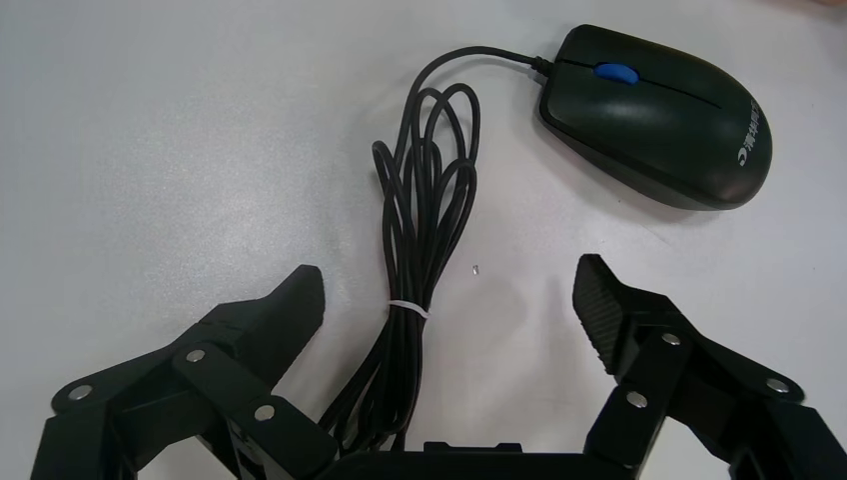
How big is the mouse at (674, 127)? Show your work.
Physical span ≈ 10.9 cm
Endpoints: (552, 62), (766, 176)
Apparent span = √((766 - 552)² + (176 - 62)²) = 242 px
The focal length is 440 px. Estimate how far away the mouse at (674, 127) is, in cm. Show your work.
Distance = focal length × physical span / apparent span = 440 × 10.9 / 242 = 19.8 cm
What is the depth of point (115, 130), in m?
0.17
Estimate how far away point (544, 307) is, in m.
0.19
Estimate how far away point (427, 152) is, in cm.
17.3
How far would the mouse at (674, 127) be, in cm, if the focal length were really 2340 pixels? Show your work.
Distance = focal length × physical span / apparent span = 2340 × 10.9 / 242 = 105.4 cm
